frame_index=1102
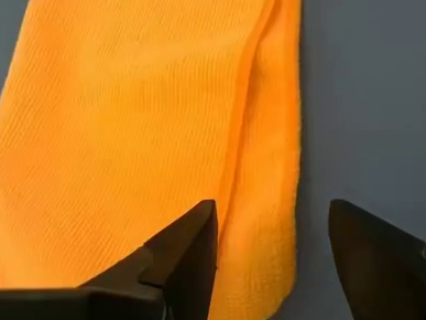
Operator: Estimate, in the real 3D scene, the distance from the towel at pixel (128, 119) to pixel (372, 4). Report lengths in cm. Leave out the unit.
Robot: 11.8
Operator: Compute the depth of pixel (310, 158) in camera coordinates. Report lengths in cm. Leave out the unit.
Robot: 14.4
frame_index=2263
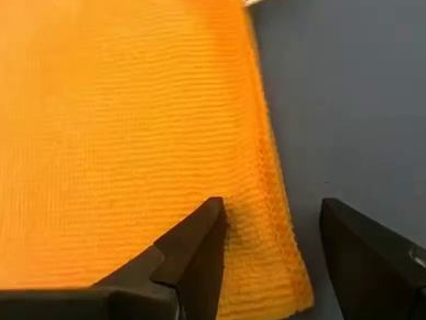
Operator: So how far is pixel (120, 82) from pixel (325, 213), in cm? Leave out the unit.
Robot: 8.4
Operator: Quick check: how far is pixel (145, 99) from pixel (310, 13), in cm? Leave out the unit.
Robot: 6.7
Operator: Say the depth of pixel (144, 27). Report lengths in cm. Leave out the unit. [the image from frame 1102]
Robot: 16.9
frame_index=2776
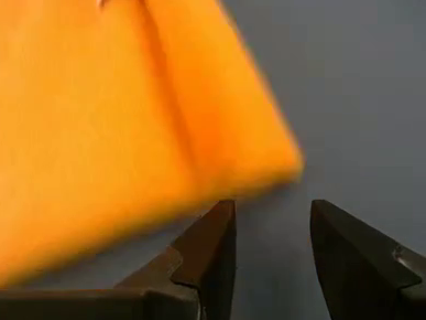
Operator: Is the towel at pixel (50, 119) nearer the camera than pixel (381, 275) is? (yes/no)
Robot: no
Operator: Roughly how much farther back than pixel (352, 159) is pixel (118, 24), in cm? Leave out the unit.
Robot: 2.3
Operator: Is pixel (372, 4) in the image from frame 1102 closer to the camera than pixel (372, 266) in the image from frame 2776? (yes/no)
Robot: no
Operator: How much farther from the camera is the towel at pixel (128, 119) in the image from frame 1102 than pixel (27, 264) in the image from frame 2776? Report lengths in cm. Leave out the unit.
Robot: 3.2
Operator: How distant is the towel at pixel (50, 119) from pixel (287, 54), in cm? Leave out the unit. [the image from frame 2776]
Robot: 10.9
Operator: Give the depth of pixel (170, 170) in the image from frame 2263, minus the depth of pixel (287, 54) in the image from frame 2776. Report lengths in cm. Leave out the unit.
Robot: -4.9
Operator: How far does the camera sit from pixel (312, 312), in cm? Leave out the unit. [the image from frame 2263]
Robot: 10.4
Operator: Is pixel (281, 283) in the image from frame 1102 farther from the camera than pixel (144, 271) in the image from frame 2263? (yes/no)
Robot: yes
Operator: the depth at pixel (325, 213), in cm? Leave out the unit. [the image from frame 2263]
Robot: 10.0
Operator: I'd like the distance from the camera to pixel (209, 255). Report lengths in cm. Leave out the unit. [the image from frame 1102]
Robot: 9.2
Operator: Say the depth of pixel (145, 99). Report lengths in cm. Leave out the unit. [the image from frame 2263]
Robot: 12.8
